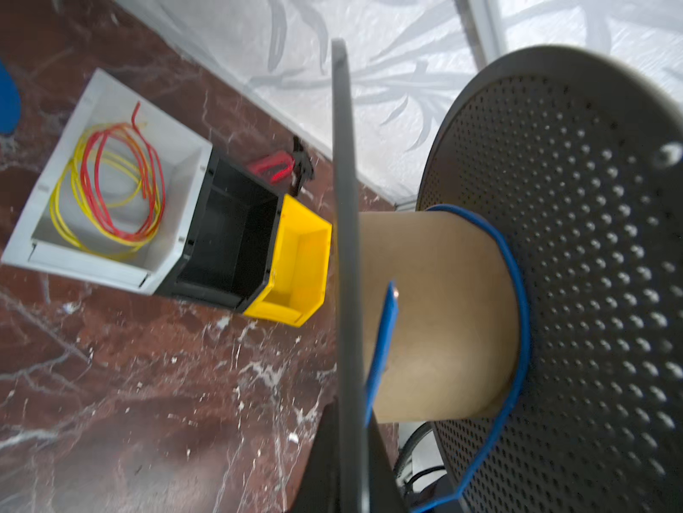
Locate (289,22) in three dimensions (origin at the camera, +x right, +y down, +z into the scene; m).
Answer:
(-0.079, -0.332, 0.439)

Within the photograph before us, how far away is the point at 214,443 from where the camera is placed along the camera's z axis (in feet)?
1.345

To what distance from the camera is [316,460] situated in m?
0.069

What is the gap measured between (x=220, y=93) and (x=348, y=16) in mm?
233

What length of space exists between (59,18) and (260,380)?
19.64 inches

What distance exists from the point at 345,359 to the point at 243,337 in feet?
1.453

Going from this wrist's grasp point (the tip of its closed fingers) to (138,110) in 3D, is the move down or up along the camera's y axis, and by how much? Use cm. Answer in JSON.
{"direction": "up", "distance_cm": 19.5}

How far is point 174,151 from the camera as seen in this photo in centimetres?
36.8

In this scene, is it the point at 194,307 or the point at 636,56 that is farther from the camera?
the point at 636,56

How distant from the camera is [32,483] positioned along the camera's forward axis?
27.8 centimetres

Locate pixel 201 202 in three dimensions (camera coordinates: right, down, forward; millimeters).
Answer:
(-169, -61, 352)

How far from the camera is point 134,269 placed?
320mm

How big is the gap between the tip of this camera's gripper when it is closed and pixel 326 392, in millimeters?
547

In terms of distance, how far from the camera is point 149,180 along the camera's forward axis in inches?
14.55

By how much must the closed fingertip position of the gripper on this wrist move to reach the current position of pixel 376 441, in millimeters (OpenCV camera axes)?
(7, -6, -21)

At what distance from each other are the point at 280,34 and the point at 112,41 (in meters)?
0.223

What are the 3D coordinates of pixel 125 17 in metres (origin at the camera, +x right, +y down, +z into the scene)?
(-0.282, -0.292, 0.382)

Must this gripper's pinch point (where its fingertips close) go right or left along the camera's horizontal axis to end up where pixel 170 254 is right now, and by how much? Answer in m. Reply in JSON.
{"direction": "left", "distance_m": 0.190}

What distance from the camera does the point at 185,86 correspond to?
1.429ft

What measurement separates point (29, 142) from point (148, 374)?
0.860ft

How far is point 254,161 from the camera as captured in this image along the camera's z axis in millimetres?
519

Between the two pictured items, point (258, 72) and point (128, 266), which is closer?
point (128, 266)

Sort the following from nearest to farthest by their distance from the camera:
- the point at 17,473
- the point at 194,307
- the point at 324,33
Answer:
the point at 17,473 < the point at 194,307 < the point at 324,33

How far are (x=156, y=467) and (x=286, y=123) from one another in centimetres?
57.0

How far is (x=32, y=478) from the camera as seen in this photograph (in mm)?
278

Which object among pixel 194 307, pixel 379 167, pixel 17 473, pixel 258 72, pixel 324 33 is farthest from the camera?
pixel 379 167

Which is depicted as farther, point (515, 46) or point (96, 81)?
point (515, 46)
